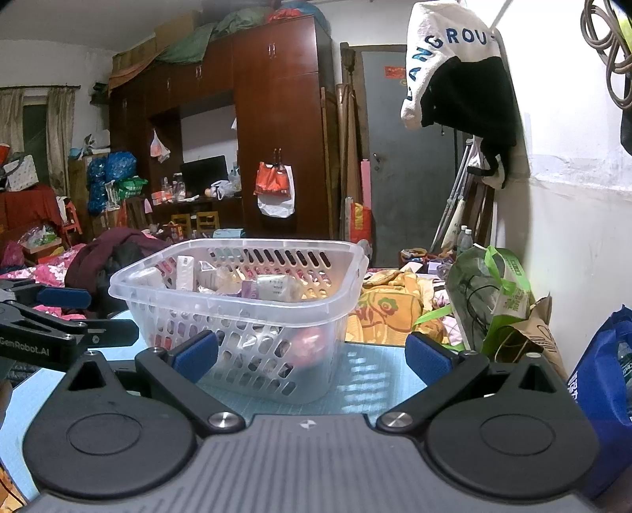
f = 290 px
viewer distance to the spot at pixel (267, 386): 27.4 cm
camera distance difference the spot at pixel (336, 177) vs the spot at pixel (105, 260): 143.2 cm
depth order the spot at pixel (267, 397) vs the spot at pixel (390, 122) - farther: The spot at pixel (390, 122)
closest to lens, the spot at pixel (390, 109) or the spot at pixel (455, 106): The spot at pixel (455, 106)
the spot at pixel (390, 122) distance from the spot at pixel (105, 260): 231.2 cm
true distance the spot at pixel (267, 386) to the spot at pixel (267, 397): 1.9 cm
